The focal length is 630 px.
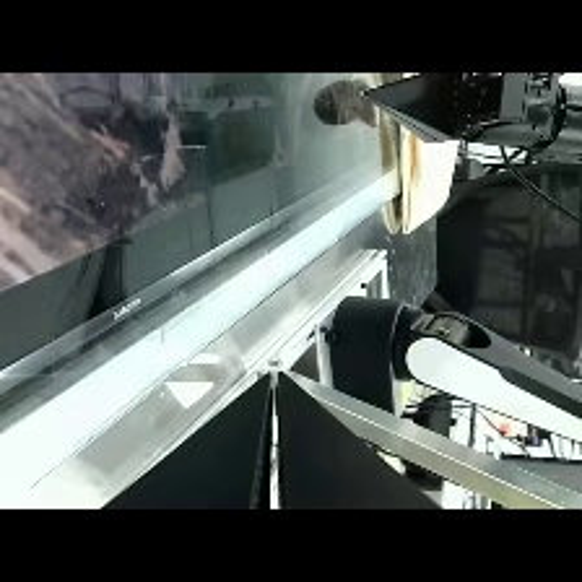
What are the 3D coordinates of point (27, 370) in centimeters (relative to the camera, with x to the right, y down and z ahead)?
(-14.1, 4.0, 36.1)

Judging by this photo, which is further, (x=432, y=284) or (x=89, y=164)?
(x=432, y=284)

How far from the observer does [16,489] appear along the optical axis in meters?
0.360

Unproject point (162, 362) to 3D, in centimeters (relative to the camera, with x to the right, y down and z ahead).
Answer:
(-8.1, 4.6, 46.6)

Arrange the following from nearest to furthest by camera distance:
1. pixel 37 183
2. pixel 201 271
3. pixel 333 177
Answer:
1. pixel 37 183
2. pixel 201 271
3. pixel 333 177

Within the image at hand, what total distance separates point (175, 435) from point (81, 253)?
0.170 m

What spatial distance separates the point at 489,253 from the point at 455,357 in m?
1.083

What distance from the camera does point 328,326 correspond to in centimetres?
69.2

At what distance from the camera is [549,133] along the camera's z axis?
21.31 inches

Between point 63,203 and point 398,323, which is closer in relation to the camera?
point 63,203

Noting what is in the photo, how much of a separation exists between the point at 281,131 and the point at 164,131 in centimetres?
18.4

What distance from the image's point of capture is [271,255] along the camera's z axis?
0.604 metres

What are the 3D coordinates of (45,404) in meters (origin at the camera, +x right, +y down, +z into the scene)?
(-0.134, 0.061, 0.371)

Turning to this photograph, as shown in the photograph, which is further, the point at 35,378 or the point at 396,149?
the point at 396,149

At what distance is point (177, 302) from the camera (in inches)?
18.97

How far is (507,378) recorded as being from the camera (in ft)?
2.014

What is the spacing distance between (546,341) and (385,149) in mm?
915

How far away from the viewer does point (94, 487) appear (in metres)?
0.415

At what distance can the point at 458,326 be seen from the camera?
66.1 centimetres

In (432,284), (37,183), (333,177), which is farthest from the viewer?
(432,284)

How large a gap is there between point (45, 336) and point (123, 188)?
113 millimetres

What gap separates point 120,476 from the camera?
0.435 meters

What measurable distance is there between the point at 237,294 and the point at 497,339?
0.965 feet
